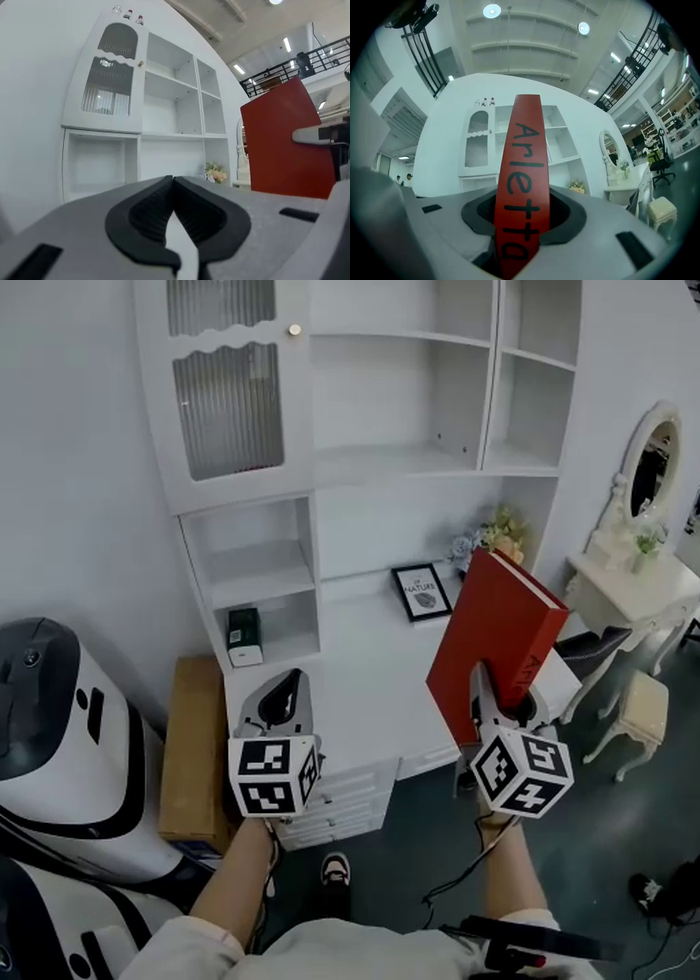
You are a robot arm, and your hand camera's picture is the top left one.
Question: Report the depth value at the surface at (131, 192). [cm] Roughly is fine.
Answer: 8

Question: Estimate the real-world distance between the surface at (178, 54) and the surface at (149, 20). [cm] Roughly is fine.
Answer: 64

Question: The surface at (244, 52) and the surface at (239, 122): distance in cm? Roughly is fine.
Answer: 503

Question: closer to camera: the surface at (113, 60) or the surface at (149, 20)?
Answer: surface at (113, 60)

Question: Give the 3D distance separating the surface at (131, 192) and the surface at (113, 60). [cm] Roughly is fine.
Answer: 55

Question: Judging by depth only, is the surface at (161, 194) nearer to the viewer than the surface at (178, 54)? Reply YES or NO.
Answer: YES

